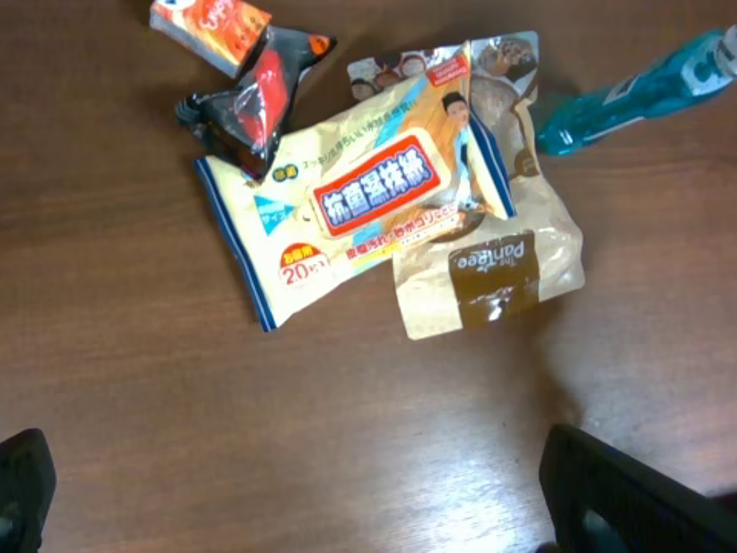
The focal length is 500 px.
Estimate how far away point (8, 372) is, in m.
0.343
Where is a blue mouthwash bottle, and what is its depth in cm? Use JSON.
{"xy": [734, 52], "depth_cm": 29.3}
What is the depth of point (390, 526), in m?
0.394
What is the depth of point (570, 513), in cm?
8.6
